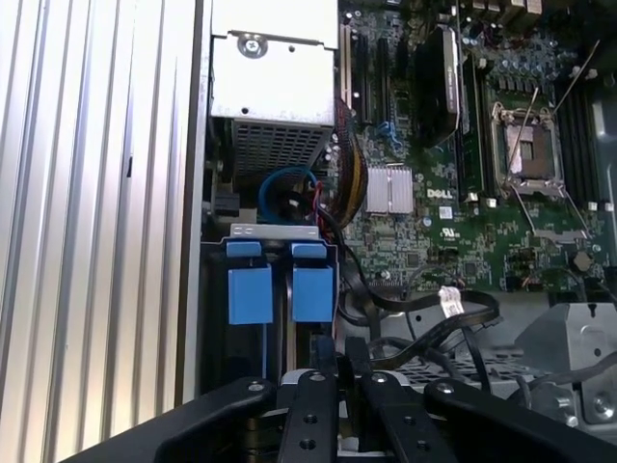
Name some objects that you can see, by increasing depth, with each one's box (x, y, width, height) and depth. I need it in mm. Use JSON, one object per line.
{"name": "silver metal power supply", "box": [211, 0, 127, 180], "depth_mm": 194}
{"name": "black cable", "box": [515, 375, 17, 35], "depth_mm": 215}
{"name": "blue cable", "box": [258, 167, 59, 58], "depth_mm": 257}
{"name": "black cable", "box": [461, 327, 31, 67], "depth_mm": 273}
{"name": "black cable", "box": [338, 292, 51, 36], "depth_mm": 325}
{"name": "blue cable", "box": [377, 122, 26, 28], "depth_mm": 347}
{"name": "black RAM slot", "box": [352, 35, 20, 89], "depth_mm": 352}
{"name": "black RAM slot", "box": [375, 38, 16, 85], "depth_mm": 360}
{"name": "green computer motherboard", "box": [344, 11, 264, 280], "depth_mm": 362}
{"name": "black RAM slot", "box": [475, 68, 22, 130], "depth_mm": 371}
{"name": "black cable", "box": [530, 267, 57, 35], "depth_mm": 375}
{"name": "black RAM slot", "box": [556, 84, 46, 122], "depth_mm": 399}

